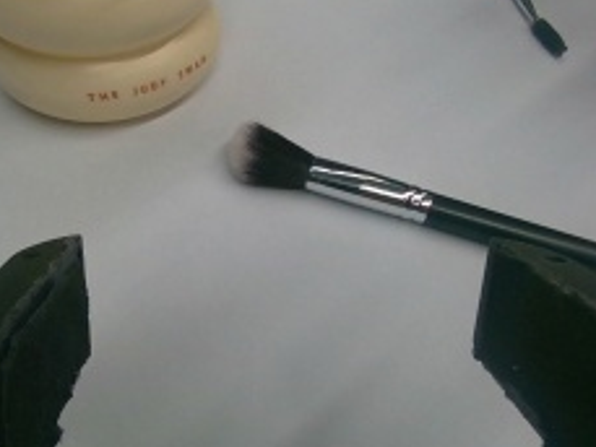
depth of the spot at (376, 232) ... 8.5 in.
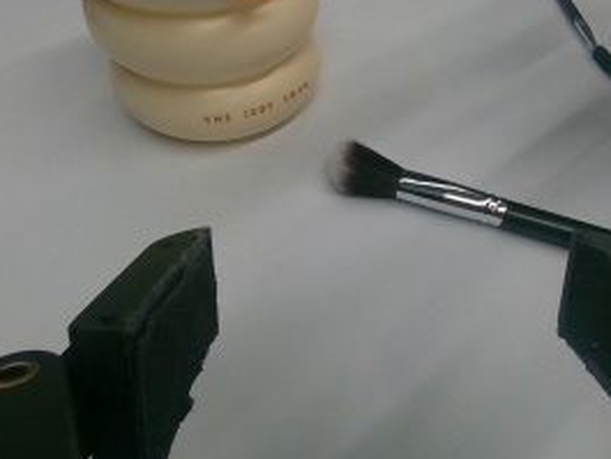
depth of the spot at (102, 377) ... 2.7 in.
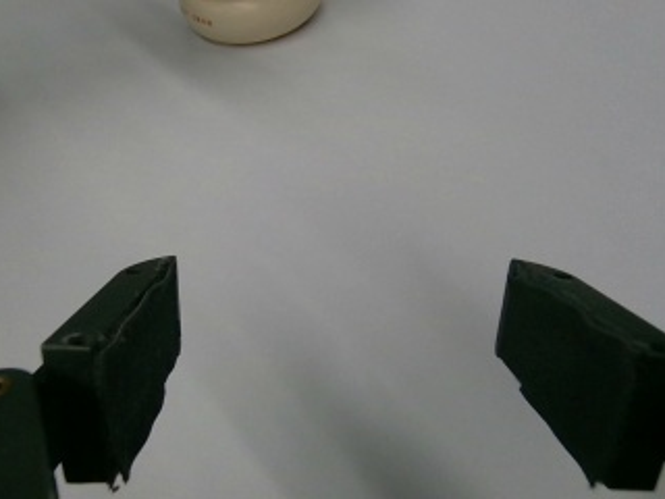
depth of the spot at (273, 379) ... 6.8 in.
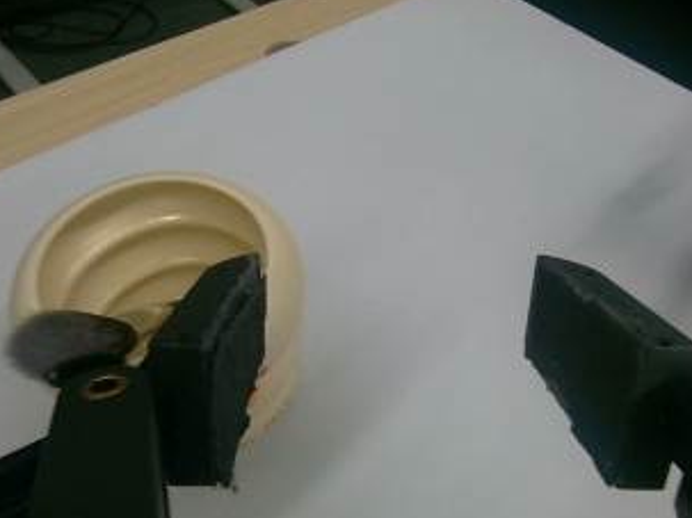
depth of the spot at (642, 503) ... 9.4 in.
